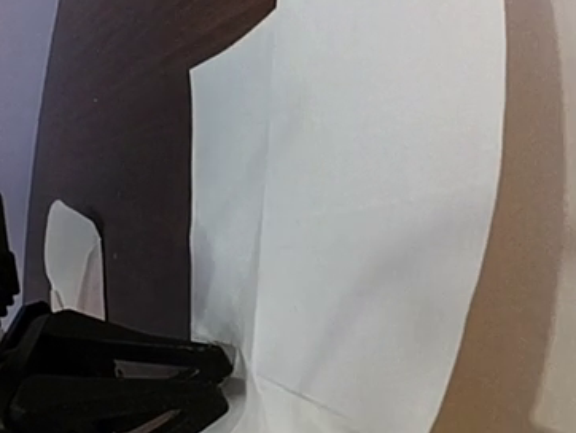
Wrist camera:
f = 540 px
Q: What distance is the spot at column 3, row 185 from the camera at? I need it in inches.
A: 26.2 inches
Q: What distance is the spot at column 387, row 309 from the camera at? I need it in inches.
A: 6.3 inches
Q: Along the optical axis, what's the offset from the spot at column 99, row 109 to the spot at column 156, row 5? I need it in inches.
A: -3.1 inches
